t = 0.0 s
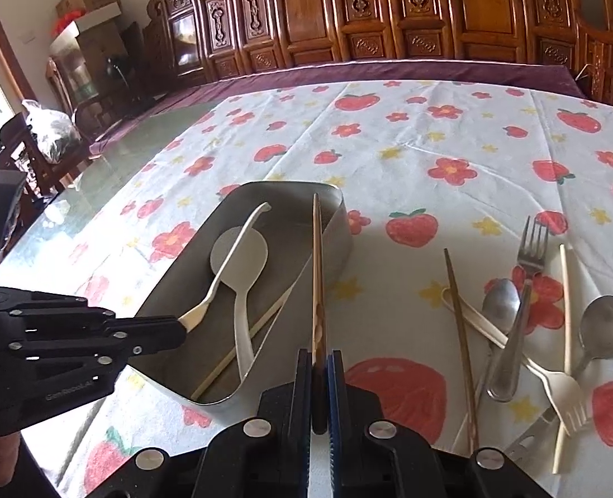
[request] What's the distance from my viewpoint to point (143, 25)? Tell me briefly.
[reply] 154.8 cm or so.
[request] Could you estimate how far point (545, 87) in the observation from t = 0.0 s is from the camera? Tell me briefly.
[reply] Depth: 72.3 cm.
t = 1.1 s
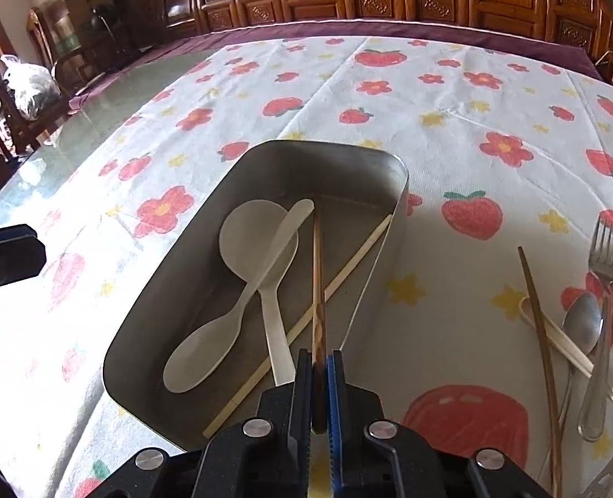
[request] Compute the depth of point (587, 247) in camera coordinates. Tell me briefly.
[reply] Its depth is about 20.4 cm.
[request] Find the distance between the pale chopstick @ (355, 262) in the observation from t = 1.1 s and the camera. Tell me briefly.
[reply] It's about 23.0 cm away.
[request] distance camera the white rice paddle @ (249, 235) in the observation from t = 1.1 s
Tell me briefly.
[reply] I'd estimate 23.7 cm.
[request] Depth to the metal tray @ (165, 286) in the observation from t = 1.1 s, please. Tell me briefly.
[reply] About 20.0 cm from the camera.
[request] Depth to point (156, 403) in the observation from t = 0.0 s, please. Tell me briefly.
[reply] I'd say 24.8 cm.
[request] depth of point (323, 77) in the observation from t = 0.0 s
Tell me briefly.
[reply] 109.1 cm from the camera.
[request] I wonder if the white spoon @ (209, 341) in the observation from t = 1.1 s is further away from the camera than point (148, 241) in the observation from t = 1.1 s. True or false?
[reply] False
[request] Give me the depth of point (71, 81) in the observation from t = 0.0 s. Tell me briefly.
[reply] It's about 146.3 cm away.
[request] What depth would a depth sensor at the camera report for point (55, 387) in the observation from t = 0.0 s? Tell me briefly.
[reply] Somewhere near 11.0 cm.
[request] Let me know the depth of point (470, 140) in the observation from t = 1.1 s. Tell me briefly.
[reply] The camera is 30.3 cm from point (470, 140) in the observation from t = 1.1 s.
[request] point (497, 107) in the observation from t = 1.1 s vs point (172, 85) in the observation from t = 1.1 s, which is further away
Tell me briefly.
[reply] Point (172, 85) in the observation from t = 1.1 s is the farther one.
